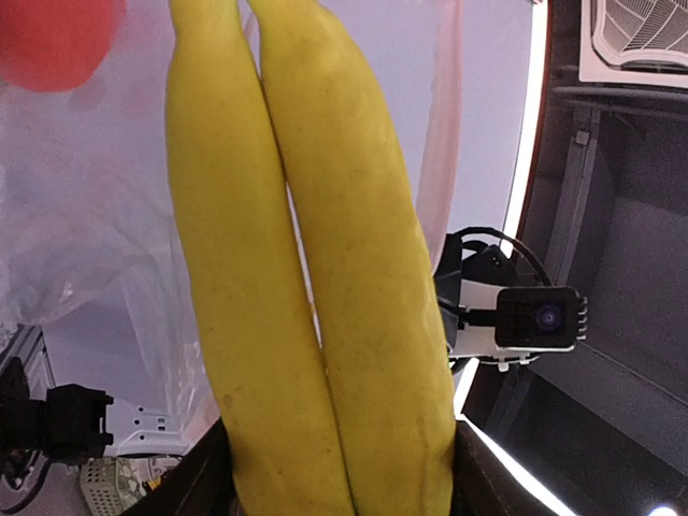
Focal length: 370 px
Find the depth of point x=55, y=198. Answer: Point x=55, y=198 has a depth from the camera of 41.1cm.
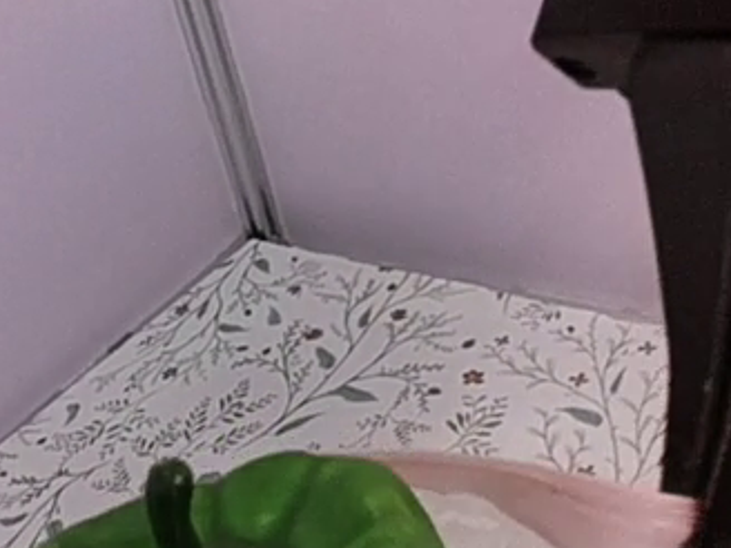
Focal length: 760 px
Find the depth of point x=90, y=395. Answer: Point x=90, y=395 has a depth from the camera of 62.2cm.
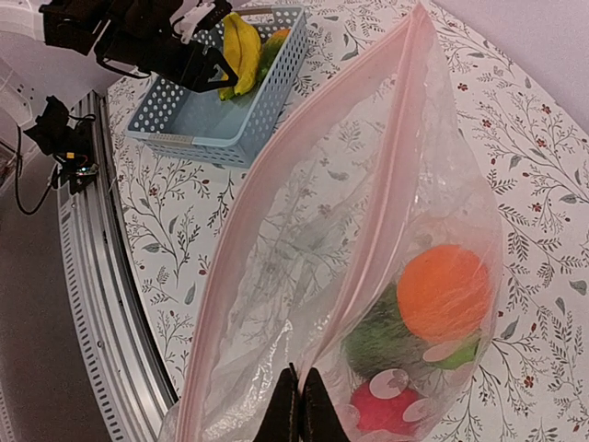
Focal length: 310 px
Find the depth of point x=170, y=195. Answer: Point x=170, y=195 has a depth from the camera of 44.5cm.
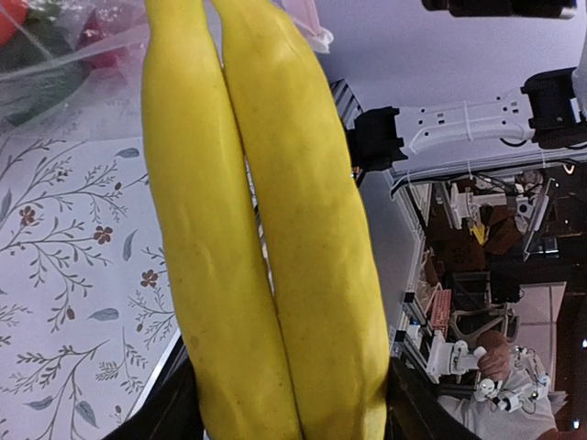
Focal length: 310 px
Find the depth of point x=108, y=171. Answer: Point x=108, y=171 has a depth from the camera of 25.7cm.
